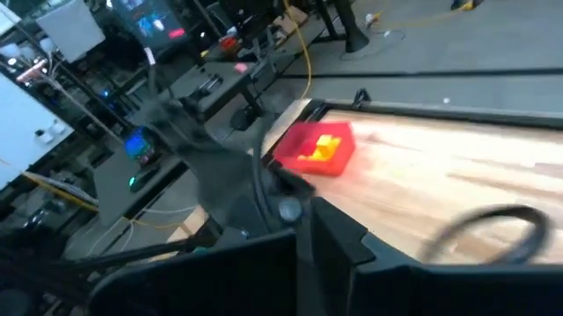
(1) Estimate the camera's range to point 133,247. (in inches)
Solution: Estimated at 96.6 inches.
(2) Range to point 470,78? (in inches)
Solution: Roughly 74.0 inches.
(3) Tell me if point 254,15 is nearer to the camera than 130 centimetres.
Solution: no
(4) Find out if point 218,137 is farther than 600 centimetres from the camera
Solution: no
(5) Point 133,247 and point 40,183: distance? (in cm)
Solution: I get 100.6 centimetres.
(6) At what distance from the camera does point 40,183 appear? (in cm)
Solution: I'd say 249.4 centimetres.
